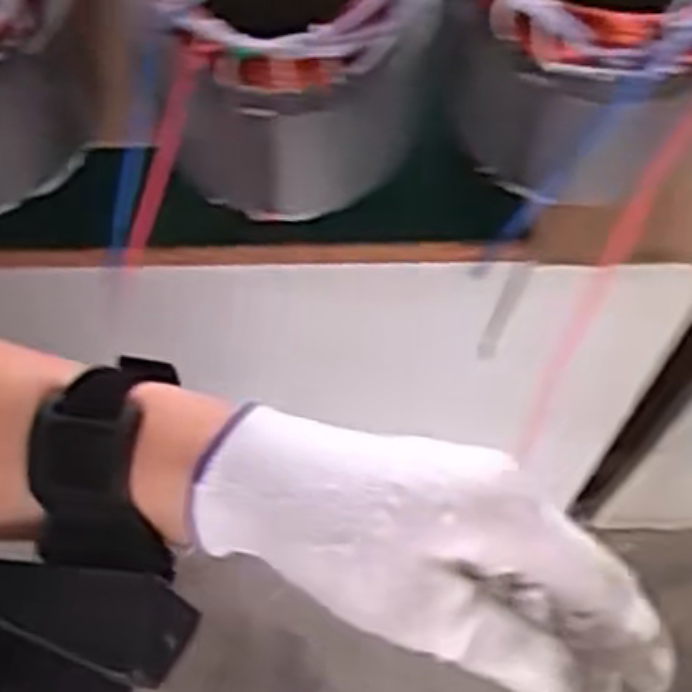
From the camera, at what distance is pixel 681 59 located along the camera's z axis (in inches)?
22.63

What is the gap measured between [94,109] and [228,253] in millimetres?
119

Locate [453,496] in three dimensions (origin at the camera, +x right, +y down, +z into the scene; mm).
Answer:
(31, 44, 345)

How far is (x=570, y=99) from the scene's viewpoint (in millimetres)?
595

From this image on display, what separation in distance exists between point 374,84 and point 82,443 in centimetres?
31.2

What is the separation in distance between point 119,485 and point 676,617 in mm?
1187

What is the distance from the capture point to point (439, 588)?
1.117ft

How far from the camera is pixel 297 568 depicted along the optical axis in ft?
1.131

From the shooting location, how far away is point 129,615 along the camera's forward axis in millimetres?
364

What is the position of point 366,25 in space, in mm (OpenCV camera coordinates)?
(9, -153, 564)

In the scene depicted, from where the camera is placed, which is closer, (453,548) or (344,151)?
(453,548)

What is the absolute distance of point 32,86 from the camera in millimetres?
680

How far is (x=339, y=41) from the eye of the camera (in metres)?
0.559

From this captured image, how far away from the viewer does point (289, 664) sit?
136.1 centimetres

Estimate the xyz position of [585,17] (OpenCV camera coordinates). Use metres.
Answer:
(0.113, -0.155, 0.559)

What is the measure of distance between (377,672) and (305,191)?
81.5cm

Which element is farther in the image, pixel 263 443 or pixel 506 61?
pixel 506 61

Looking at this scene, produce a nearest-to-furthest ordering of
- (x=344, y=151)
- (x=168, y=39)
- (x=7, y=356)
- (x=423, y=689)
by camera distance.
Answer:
(x=7, y=356)
(x=168, y=39)
(x=344, y=151)
(x=423, y=689)

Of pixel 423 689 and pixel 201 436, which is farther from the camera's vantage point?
pixel 423 689

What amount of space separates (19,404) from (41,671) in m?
0.518

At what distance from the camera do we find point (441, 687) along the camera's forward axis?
1.347m

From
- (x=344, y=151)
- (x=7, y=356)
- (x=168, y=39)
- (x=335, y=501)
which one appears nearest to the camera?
(x=335, y=501)

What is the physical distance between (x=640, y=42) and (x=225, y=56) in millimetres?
196
